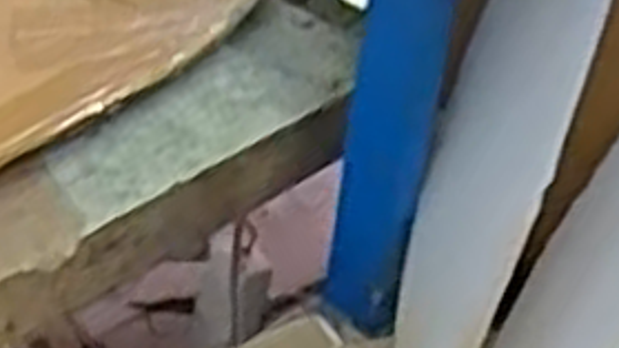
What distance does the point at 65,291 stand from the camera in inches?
23.28

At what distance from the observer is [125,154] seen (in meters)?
0.629

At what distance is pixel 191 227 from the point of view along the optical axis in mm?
644

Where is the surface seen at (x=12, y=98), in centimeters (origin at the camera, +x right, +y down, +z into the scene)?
(-11.9, -3.0, 61.3)

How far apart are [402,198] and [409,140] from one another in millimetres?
27

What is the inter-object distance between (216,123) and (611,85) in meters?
0.169

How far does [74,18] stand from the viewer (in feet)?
2.164

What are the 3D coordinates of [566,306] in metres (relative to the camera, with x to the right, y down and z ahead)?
(0.095, 0.049, 0.568)

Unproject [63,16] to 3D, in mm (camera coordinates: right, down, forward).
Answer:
(-106, -68, 662)

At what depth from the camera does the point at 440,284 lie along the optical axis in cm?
58.8

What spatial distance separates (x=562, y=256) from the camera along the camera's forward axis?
582 millimetres

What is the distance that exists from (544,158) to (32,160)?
0.204 meters

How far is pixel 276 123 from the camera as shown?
2.129 feet

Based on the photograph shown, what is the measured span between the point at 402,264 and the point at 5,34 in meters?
0.193

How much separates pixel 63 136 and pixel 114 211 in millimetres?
42

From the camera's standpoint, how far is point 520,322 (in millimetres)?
591

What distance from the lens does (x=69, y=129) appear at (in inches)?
24.30
